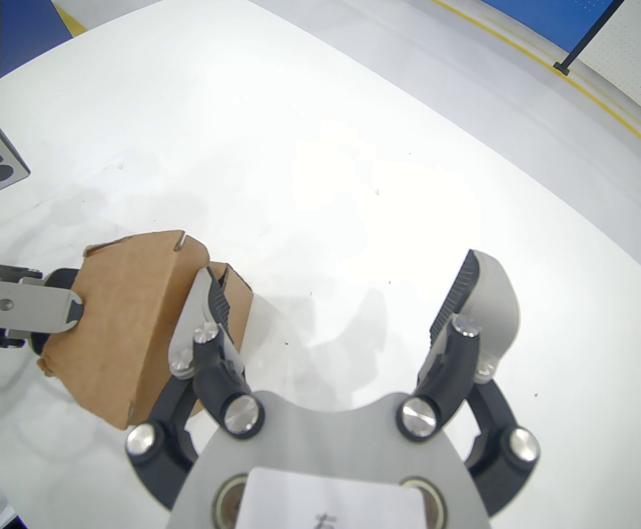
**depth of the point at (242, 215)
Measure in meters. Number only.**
0.243

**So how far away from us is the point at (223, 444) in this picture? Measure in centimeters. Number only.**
5.3

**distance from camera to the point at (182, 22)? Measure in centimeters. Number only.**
35.7

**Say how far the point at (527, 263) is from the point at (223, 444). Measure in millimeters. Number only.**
335

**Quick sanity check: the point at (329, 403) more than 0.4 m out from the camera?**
No.

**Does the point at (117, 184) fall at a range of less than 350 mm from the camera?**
Yes.

